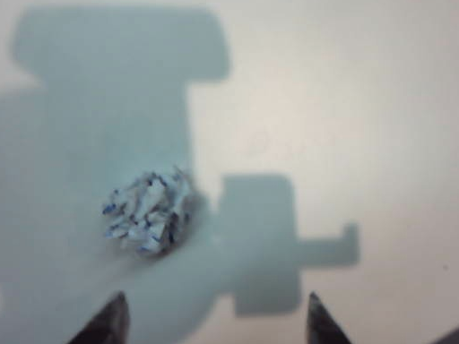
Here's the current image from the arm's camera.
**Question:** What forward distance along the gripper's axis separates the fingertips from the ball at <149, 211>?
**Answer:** Roughly 5.9 centimetres

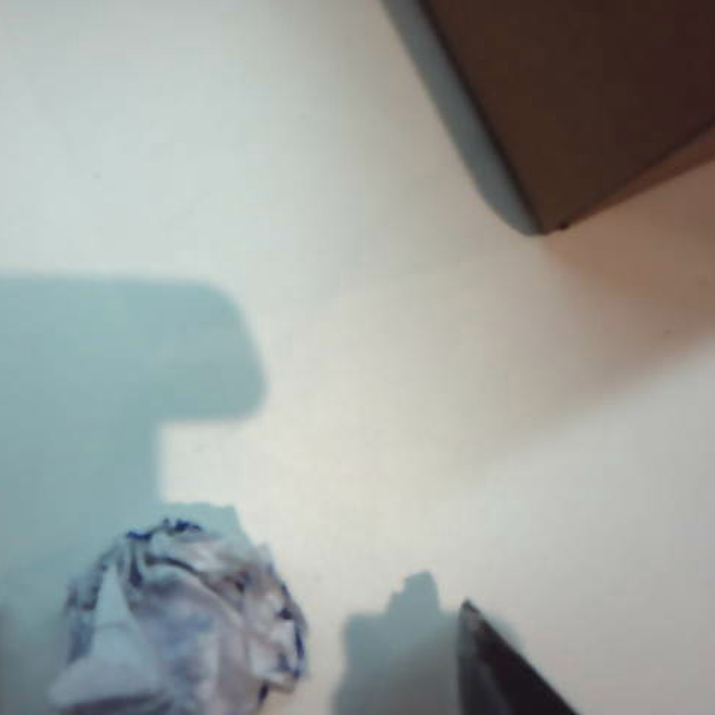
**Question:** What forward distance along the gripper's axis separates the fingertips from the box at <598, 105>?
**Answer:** Roughly 3.7 centimetres

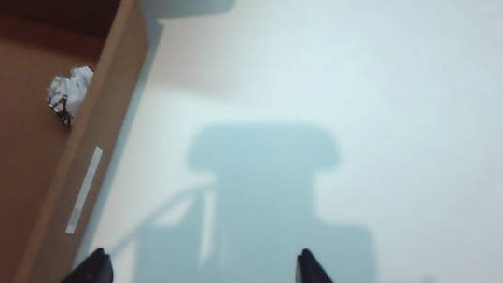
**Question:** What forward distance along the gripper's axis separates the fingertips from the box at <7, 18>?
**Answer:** Roughly 19.0 centimetres

